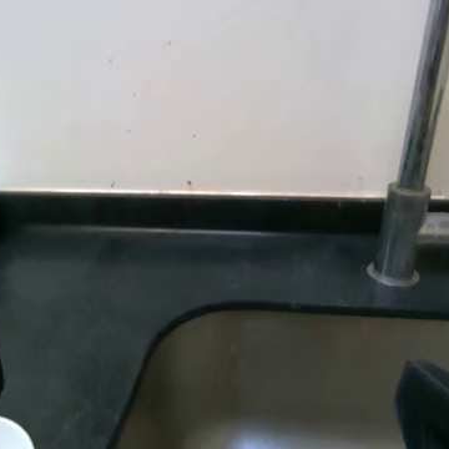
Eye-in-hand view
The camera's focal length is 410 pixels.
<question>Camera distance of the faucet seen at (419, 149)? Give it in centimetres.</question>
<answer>About 35.9 cm.</answer>
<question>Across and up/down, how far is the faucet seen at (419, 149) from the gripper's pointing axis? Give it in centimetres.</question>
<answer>Right by 18.9 cm, then down by 3.2 cm.</answer>
